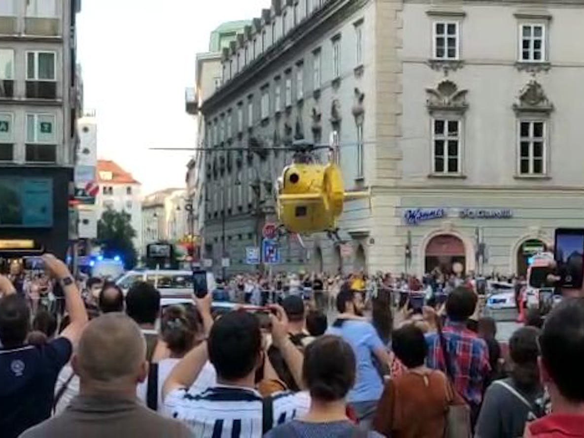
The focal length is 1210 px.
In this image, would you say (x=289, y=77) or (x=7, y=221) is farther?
(x=289, y=77)

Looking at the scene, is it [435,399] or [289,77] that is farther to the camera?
[289,77]

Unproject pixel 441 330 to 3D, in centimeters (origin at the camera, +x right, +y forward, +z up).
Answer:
(106, 853, -79)

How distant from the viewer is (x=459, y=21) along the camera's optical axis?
4816 centimetres

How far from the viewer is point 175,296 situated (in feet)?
70.6

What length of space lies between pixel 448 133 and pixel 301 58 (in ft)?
44.7

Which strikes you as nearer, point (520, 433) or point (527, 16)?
point (520, 433)

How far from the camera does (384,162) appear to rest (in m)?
47.4

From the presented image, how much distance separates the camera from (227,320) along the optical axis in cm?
491

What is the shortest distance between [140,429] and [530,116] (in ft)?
151

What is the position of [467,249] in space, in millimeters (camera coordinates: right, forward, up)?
(6934, 47493, -1185)

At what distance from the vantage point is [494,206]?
48088mm

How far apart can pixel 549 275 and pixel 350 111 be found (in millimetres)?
44888

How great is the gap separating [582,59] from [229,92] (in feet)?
112

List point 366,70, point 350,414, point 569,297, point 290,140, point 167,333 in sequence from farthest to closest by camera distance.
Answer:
point 290,140 → point 366,70 → point 167,333 → point 350,414 → point 569,297

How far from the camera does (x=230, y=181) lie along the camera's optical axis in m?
78.4

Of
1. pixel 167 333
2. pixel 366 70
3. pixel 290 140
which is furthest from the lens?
pixel 290 140

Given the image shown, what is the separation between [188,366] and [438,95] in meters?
43.6

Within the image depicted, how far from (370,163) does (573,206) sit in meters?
8.54

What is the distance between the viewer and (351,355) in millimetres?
4753

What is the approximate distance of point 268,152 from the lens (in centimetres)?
6568

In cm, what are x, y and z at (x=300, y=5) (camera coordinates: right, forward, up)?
(43, 6132, 1085)

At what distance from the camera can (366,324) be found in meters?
9.28
